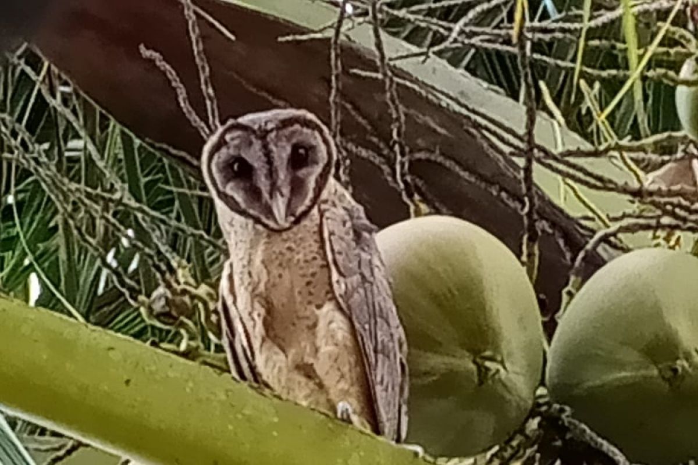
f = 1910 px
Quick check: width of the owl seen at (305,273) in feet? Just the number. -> 0.5
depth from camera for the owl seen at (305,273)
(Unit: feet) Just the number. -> 5.7
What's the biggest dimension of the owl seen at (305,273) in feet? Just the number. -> 1.0
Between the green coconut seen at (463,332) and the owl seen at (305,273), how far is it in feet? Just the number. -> 0.5
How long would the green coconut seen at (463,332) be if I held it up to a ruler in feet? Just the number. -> 0.7
